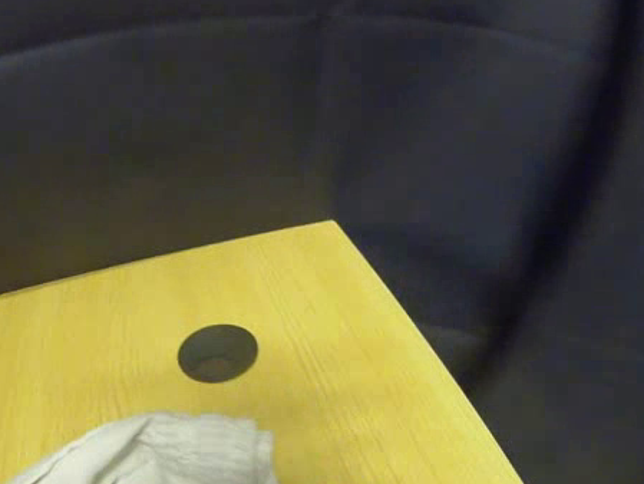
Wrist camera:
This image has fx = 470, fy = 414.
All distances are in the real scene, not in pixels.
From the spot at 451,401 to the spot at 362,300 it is 112mm.
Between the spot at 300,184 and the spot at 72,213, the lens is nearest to the spot at 72,213.
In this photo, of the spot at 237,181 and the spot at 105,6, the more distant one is the spot at 237,181.
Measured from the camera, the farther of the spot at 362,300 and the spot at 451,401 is the spot at 362,300.
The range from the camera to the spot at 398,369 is 276mm.
